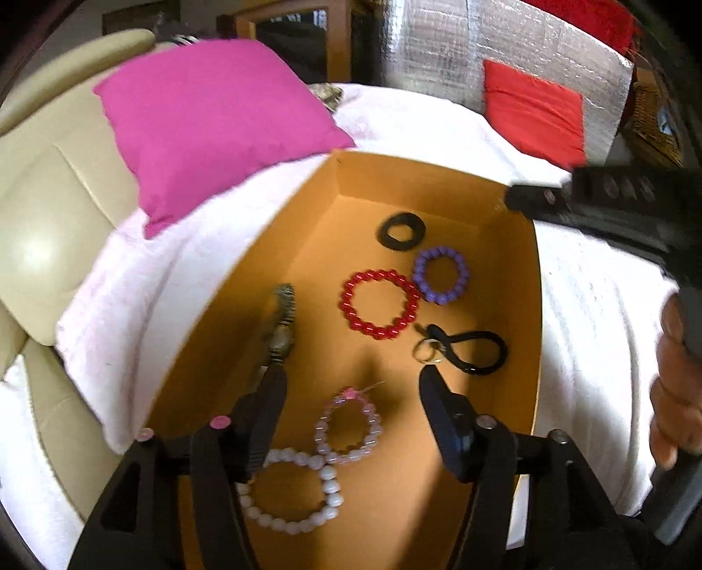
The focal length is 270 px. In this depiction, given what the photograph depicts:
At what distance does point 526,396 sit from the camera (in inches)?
4.80

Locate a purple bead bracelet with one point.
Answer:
(440, 274)

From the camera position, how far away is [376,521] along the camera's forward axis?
12.5 centimetres

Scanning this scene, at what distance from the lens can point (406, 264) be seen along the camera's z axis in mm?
232

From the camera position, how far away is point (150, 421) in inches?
4.49

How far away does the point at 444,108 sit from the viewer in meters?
0.503

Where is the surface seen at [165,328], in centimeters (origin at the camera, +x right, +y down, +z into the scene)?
(-17.7, 2.6, 21.4)

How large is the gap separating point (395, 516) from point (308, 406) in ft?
0.312

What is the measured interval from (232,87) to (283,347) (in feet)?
1.350

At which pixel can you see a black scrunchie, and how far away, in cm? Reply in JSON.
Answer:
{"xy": [402, 232], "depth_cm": 25.3}

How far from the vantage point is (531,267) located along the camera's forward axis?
0.167 m

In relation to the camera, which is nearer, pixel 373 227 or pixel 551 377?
pixel 551 377

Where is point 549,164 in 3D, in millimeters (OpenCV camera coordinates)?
(516, -358, 493)

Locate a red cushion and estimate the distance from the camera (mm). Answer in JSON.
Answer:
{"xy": [535, 114], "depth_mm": 559}

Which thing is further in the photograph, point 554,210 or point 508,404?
point 508,404

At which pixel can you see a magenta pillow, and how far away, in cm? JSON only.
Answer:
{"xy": [210, 127], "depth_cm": 28.5}

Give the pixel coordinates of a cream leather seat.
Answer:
(52,210)

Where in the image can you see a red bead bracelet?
(380,303)

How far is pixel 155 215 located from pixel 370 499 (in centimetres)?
40.1

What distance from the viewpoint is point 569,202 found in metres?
0.090

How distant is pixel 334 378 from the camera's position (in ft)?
0.592

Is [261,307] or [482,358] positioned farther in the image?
[261,307]

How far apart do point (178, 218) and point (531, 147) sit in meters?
0.912
